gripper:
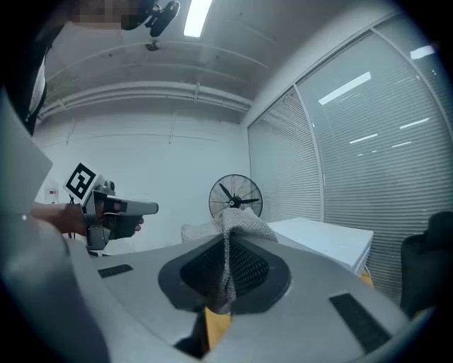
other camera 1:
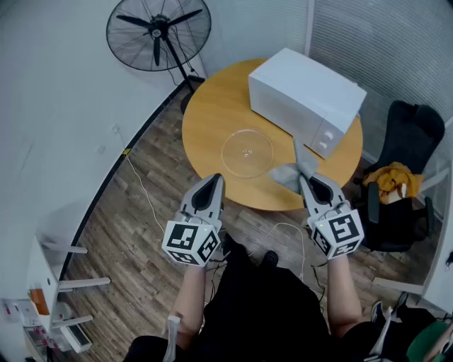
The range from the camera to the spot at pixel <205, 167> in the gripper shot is 1.7 m.
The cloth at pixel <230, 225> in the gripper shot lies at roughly 0.1 m from the camera.
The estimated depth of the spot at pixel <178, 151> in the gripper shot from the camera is 1.6 m.
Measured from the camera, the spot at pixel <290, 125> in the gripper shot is 1.0 m away.
